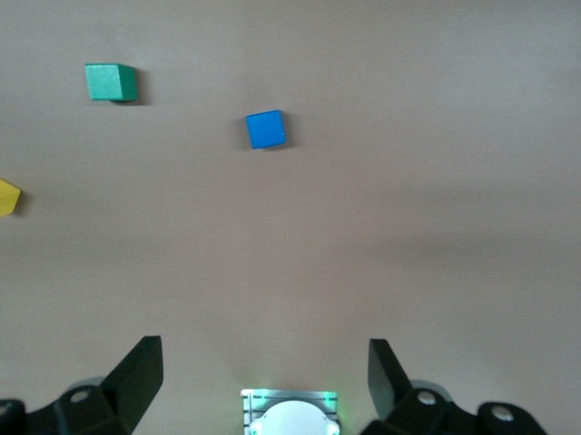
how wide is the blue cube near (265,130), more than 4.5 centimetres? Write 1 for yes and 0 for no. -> 1
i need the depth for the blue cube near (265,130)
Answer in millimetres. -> 519
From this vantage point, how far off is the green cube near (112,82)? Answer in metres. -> 0.498
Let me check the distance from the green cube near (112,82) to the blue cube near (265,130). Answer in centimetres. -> 22.8
